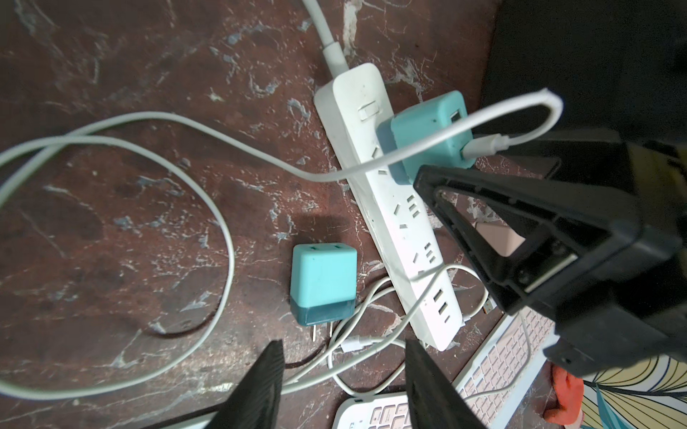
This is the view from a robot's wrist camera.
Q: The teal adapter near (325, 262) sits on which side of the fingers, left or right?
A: left
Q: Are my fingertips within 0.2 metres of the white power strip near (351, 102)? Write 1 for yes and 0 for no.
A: 1
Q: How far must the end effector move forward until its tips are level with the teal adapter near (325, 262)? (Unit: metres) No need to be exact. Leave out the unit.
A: 0.06
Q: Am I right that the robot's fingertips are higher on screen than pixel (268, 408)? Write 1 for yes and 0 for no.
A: 1
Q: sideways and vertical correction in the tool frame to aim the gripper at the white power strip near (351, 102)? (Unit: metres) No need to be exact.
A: right 0.01; up 0.08
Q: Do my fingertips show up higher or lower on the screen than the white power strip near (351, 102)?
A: lower
